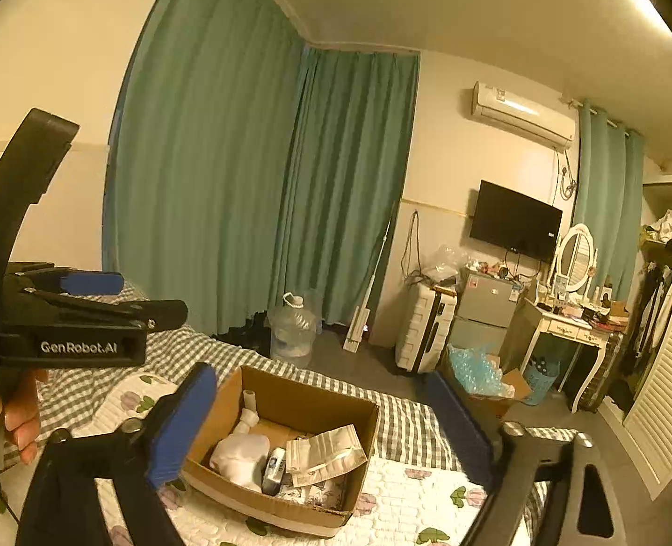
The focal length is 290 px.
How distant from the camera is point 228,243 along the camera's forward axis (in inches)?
66.91

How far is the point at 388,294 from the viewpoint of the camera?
2208 millimetres

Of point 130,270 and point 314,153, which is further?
point 314,153

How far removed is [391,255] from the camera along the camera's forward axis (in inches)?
85.32

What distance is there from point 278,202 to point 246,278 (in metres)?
0.663

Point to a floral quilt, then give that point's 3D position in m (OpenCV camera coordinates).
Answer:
(417, 511), at (0.125, 0.344, 0.300)

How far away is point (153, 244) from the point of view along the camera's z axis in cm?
110.9

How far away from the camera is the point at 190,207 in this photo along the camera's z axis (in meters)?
1.297

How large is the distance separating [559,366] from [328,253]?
2099 mm

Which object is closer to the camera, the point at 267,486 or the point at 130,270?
the point at 267,486

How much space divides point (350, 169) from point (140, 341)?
2230mm

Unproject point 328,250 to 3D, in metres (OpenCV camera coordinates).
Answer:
(-0.063, -0.178, 2.315)

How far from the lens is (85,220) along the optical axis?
2.239 feet

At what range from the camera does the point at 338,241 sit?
227.4 cm

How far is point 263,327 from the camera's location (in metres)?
2.030

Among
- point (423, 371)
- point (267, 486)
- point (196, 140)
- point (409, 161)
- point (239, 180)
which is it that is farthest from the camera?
point (409, 161)

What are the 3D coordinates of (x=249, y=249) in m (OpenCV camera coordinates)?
(-0.608, -0.166, 1.959)

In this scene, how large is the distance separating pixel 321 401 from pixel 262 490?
0.526 feet
